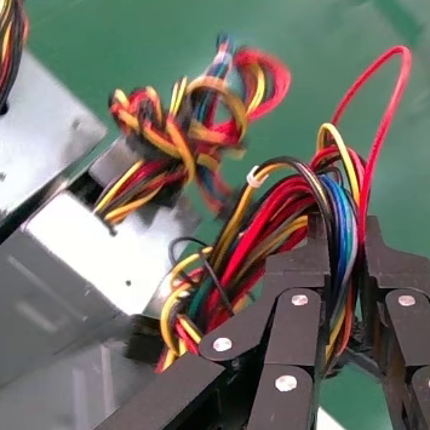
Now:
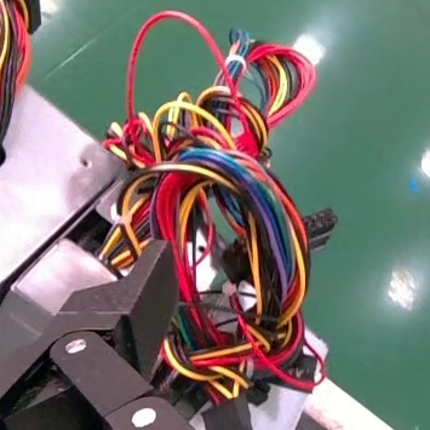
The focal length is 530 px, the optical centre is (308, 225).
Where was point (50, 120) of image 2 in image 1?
[46, 83]
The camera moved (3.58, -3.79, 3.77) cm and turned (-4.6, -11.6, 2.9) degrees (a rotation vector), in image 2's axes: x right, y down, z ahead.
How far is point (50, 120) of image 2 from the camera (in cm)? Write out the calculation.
Same point in image 1: (46, 83)
Lens distortion: small
Corrected for the turn = (46, 83) rotated by (4.6, 11.6, -2.9) degrees = (157, 59)
Disparity in x = 157 - 50 = 107 px
Pixels from centre = 157 - 308 = -151 px
Depth = (focal length · move right - pixels from centre · move ahead) / disparity = (530 · 3.58 - (-151) · 3.77) / 107 = (1897.4 - (-569.27)) / 107 = 2466.67 / 107 = 23.1 cm
